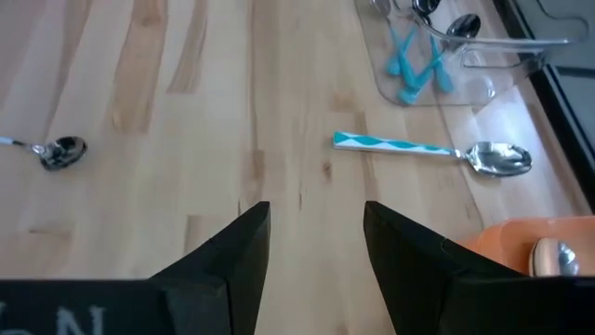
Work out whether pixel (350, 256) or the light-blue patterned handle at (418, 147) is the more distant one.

The light-blue patterned handle at (418, 147).

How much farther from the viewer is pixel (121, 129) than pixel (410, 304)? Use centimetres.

Approximately 20.8 cm.

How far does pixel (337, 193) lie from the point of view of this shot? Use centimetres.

Approximately 28.5 cm.

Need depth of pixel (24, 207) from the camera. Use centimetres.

Approximately 24.7 cm.

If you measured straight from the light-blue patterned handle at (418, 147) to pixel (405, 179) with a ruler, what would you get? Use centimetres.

Approximately 3.5 cm.

